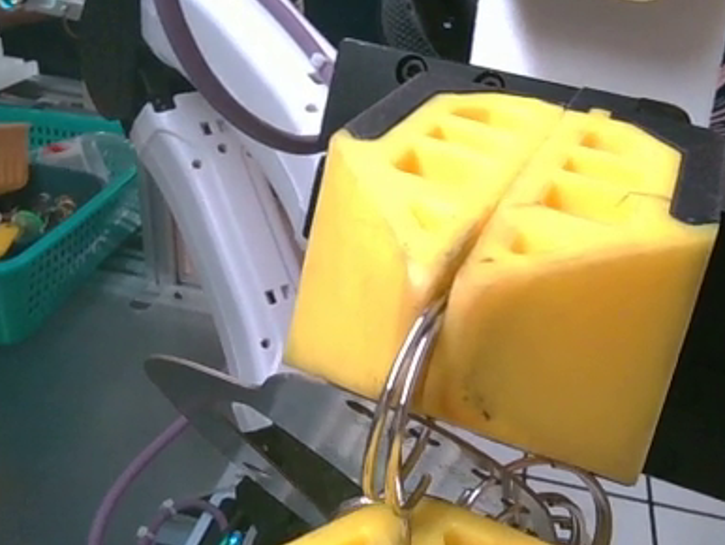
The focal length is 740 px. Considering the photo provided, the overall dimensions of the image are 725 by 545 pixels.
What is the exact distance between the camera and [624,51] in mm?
150

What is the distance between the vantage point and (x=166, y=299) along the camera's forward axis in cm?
76.7

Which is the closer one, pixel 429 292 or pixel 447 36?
pixel 429 292

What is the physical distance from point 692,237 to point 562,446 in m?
0.028

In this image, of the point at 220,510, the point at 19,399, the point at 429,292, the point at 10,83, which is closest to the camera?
the point at 429,292

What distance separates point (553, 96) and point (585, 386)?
2.88 inches

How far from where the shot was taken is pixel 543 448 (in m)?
0.081

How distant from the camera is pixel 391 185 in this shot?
89 millimetres

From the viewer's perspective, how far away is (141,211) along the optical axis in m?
0.774

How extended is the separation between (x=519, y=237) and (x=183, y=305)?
711 mm

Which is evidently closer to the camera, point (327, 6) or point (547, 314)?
point (547, 314)

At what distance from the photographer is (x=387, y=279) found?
3.11 inches

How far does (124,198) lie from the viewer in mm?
796

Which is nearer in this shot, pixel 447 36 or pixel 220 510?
pixel 447 36

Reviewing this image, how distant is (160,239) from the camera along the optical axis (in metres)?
0.782

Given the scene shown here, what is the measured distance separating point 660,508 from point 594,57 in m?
0.511

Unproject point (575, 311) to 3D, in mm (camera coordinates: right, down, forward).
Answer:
(23, 4, 78)

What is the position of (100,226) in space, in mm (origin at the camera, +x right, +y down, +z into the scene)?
(-268, -47, 770)

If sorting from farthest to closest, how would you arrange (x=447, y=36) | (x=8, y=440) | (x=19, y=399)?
(x=19, y=399) → (x=8, y=440) → (x=447, y=36)

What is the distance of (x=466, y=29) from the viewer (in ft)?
0.702

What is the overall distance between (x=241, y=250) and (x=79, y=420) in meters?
0.286

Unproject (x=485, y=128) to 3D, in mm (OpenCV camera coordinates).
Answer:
(18, -21, 108)
